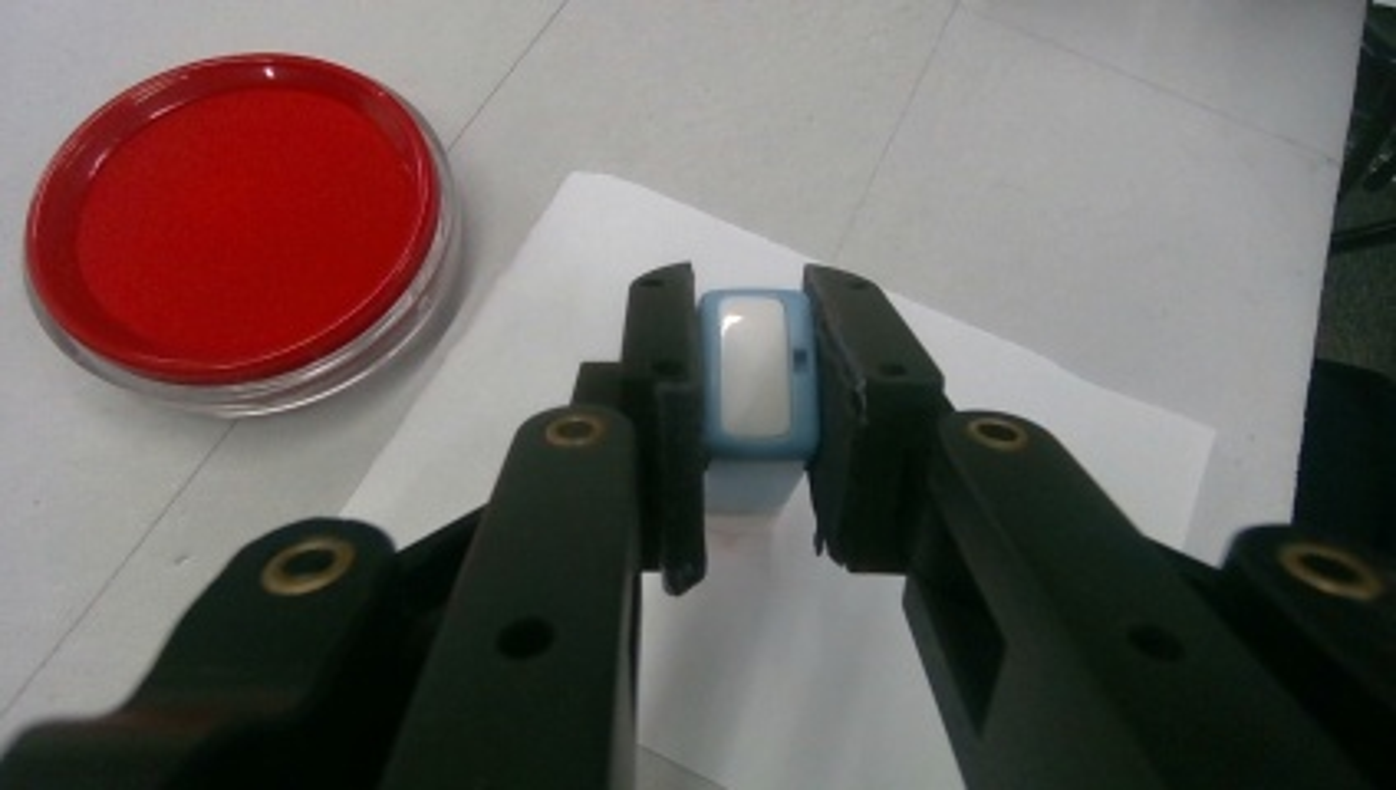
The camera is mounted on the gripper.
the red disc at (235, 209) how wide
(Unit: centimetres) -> 7.4 centimetres
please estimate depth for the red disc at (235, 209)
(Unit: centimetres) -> 14.1 centimetres
